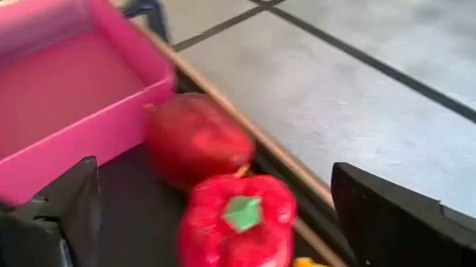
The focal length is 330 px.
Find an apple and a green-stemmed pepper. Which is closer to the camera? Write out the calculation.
Apple: pixel (199, 139), depth ≈ 24.4 cm
Green-stemmed pepper: pixel (237, 225), depth ≈ 18.8 cm
Comparison: 18.8 < 24.4
Closer: green-stemmed pepper
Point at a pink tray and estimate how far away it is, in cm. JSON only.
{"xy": [39, 97], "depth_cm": 38.1}
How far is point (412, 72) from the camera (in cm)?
152.1
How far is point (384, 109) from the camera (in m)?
1.39
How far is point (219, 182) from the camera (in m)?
0.21
